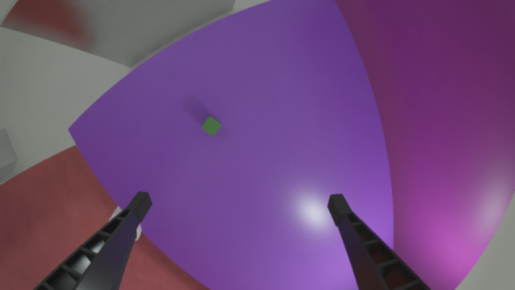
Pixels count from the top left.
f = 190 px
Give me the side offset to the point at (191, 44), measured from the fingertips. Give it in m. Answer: 0.119 meters to the left.
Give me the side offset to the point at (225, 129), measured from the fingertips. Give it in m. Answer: 0.053 meters to the left.
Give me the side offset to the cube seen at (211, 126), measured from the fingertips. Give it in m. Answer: 0.076 meters to the left.
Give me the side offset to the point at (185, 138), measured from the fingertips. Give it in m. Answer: 0.137 meters to the left.
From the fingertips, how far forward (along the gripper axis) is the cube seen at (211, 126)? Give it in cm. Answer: 27.7 centimeters.
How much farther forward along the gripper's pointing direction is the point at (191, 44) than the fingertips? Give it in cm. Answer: 32.3 centimeters.
